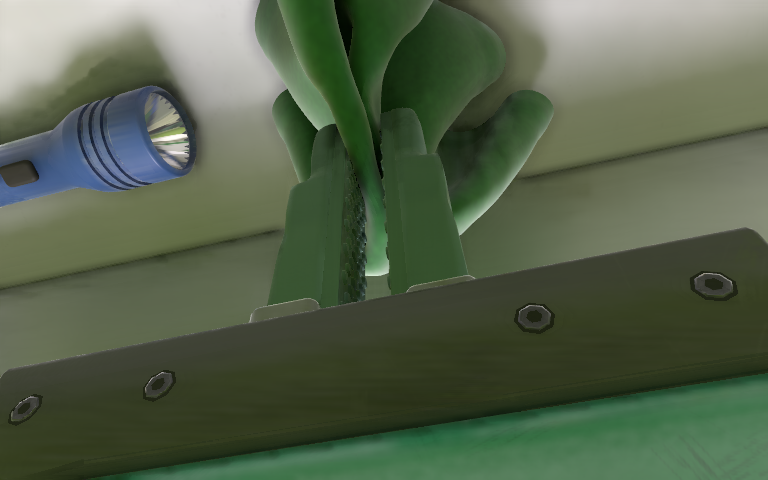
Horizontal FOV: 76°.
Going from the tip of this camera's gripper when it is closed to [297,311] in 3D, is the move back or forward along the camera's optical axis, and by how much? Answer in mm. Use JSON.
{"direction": "back", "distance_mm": 66}

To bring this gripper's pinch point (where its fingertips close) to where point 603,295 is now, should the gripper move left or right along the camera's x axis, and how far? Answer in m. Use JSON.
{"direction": "right", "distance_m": 0.031}

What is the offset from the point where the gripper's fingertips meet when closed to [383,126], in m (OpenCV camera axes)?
(0.004, -0.002, -0.014)

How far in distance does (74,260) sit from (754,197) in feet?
1.278

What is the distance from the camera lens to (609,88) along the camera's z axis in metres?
0.253

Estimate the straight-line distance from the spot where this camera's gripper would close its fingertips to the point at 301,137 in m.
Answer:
0.060

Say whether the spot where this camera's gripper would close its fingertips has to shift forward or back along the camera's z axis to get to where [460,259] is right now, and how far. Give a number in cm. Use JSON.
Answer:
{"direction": "back", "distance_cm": 6.1}

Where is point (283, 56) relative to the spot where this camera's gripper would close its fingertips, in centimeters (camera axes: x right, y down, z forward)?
(-3.4, -3.9, 3.2)

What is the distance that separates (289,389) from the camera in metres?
0.061

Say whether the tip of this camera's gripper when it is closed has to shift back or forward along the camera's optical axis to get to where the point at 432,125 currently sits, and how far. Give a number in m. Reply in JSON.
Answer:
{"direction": "forward", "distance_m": 0.025}

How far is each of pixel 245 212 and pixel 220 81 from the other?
8.2 centimetres

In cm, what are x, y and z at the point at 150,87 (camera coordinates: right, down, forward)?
(-10.9, -7.1, 22.7)

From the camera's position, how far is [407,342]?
6.2 cm

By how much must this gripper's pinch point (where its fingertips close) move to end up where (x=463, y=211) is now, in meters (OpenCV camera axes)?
(0.030, 0.020, 0.014)

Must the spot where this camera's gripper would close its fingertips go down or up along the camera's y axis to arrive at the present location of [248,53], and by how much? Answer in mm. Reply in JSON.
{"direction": "up", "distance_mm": 61}

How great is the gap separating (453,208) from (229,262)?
0.178 meters

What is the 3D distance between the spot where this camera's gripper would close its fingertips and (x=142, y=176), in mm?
136

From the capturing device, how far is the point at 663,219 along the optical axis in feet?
0.779

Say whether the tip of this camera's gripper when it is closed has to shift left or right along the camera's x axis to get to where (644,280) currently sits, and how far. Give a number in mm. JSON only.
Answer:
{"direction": "right", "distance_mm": 36}

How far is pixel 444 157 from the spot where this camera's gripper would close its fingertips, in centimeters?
7.4
